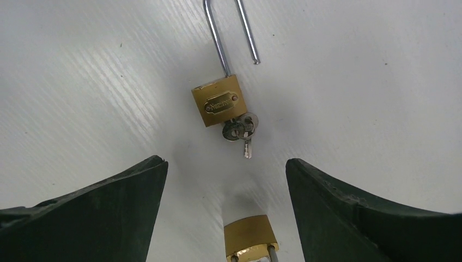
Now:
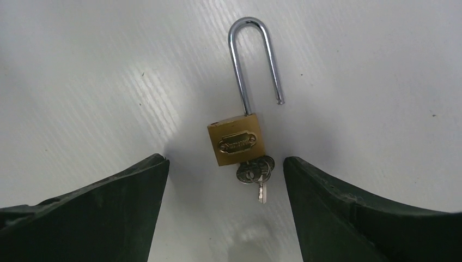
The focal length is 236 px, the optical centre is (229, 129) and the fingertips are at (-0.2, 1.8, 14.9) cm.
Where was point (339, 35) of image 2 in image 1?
out of view
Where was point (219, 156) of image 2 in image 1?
[205, 117]
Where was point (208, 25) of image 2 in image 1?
out of view
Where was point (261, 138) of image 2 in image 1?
[242, 97]
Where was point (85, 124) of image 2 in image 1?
[66, 101]
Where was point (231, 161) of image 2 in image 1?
[217, 120]
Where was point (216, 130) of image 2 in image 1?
[200, 92]
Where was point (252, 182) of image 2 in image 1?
[238, 138]
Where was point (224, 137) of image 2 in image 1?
[208, 98]
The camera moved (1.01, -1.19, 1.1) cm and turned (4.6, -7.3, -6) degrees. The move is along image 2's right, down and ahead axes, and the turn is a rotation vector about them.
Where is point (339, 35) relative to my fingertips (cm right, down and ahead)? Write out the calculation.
Same point in image 1: out of view, so can't triangulate
Depth ≈ 13.0 cm
Right of the camera = (x - centre x) * depth / focal length = (339 - 229) * 13.0 / 236 = 6.1 cm
Down from the camera = (y - centre y) * depth / focal length = (35 - 129) * 13.0 / 236 = -5.2 cm
From the fingertips = (right, down, depth) - fingertips = (6.1, -5.2, 13.0) - (-0.2, 1.8, 14.9) = (6.3, -7.0, -1.9) cm
Between the fingers? no
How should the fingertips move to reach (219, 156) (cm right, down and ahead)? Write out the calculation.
Same point in image 1: (205, 117)
Lens distortion: small
With the camera's turn undone = (205, 117) rotated by (-4.6, 7.3, 6) degrees = (236, 135)
Shift in y = 135 - 156 = -21 px
Pixels from centre = 135 - 129 = 6 px
Depth = (focal length * move down - pixels from centre * move ahead) / shift = (236 * (-1.19) - 6 * 1.1) / (-21) = (-280.84 - 6.6) / (-21) = -287.44 / (-21) = 13.7 cm
Right of the camera = (x - centre x) * depth / focal length = (219 - 229) * 13.7 / 236 = -0.6 cm
Down from the camera = (y - centre y) * depth / focal length = (156 - 129) * 13.7 / 236 = 1.6 cm
From the fingertips = (right, down, depth) - fingertips = (-0.6, 1.6, 13.7) - (-0.2, 1.8, 14.9) = (-0.4, -0.2, -1.2) cm
Between the fingers? maybe
